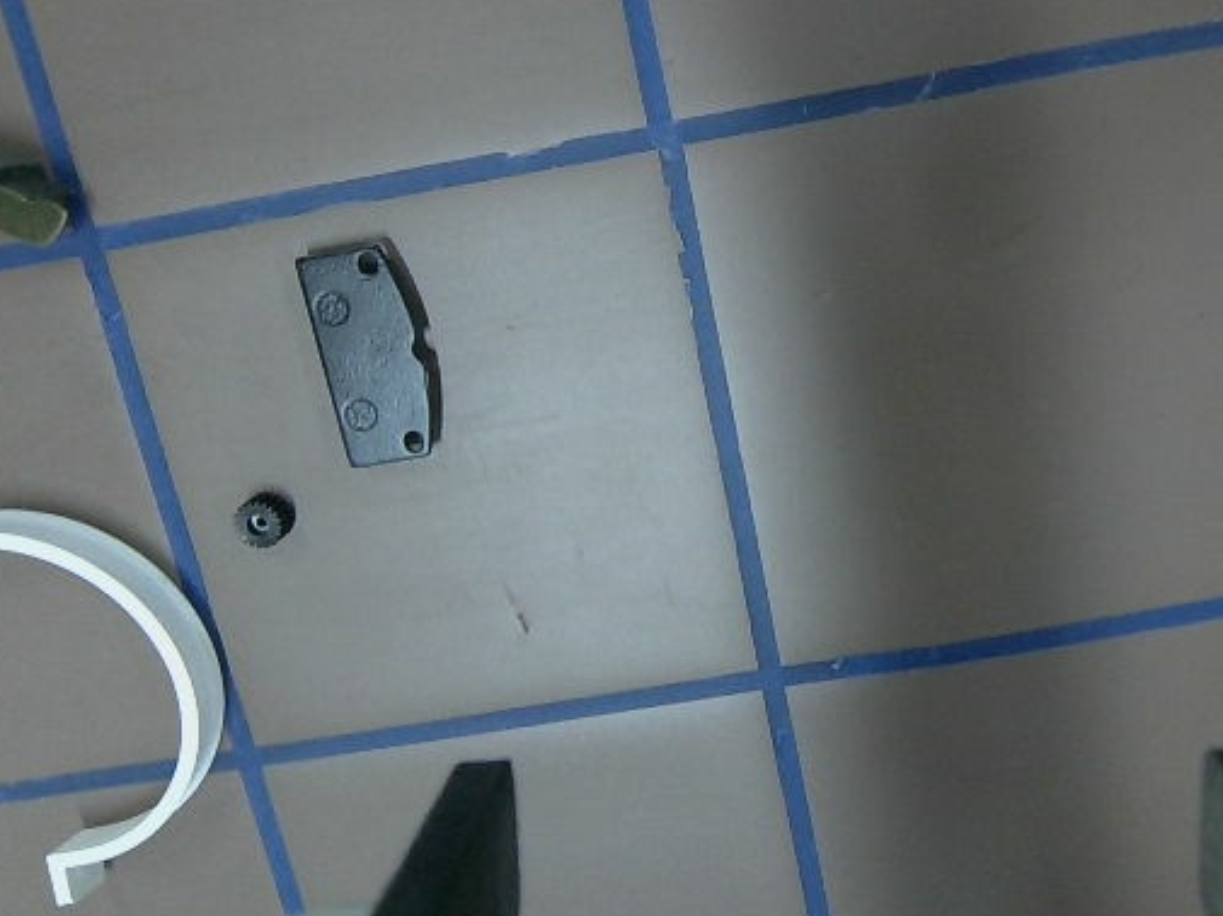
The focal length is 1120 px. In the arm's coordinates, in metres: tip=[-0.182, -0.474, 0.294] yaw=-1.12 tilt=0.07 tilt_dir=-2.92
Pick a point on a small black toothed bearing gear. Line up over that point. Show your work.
Small black toothed bearing gear: pixel (265, 517)
Where the gripper would land: (811, 384)
Error right in the picture ≈ -0.228 m
Error up in the picture ≈ -0.051 m
Picture right, in the arm's axes = (cos(yaw), sin(yaw)) = (cos(-1.12), sin(-1.12)) = (0.436, -0.900)
Picture up, in the arm's axes = (-sin(yaw), cos(yaw)) = (0.900, 0.436)
Move = error right * picture right + error up * picture up = -0.228 * (0.436, -0.900) + (-0.051) * (0.900, 0.436) = (-0.145, 0.183) m
New position = tip + move = (-0.182, -0.474) + (-0.145, 0.183) = (-0.327, -0.291) m
Length of the move = sqrt((-0.145)^2 + 0.183^2) = 0.233 m
Already lined up (within 0.02 m)? 0.233 >= 0.02, so no
